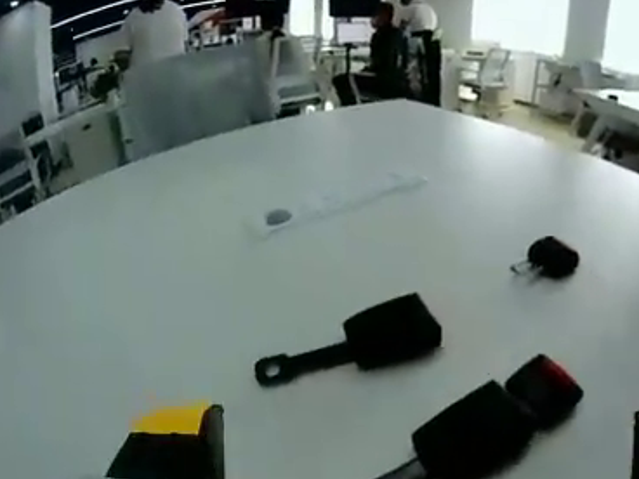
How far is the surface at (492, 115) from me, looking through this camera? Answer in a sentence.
I'd say 146.2 in.

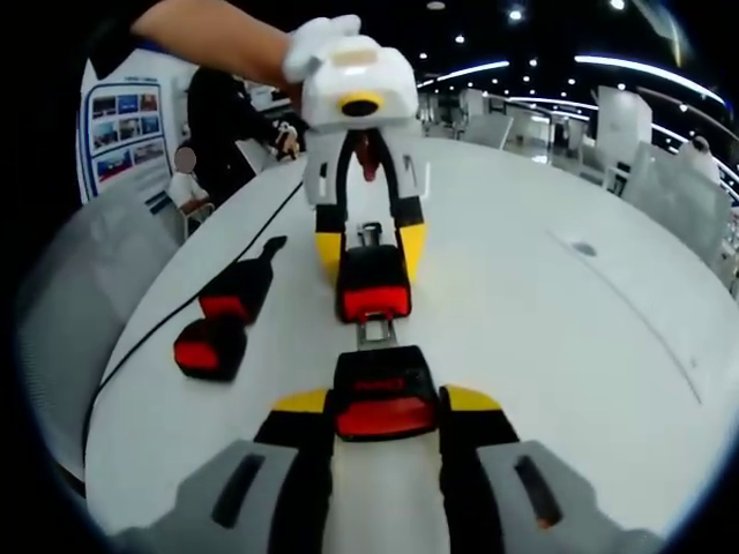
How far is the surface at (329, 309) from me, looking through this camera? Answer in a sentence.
I'd say 7.3 in.

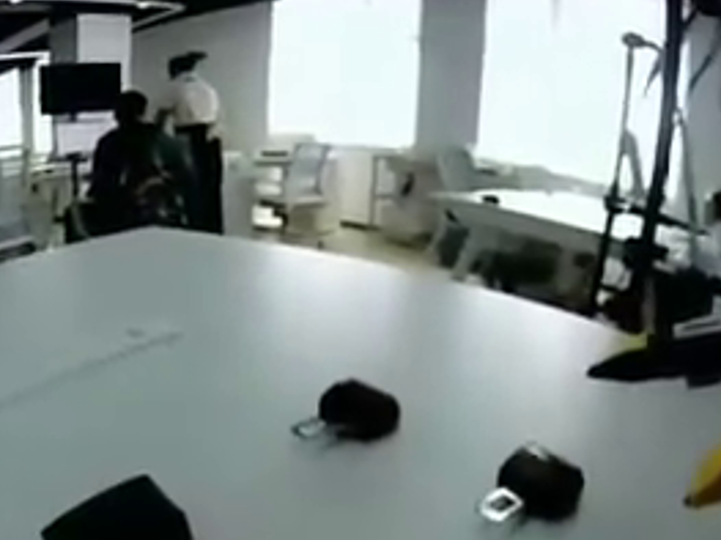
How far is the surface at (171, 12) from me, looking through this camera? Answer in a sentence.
I'd say 221.7 in.

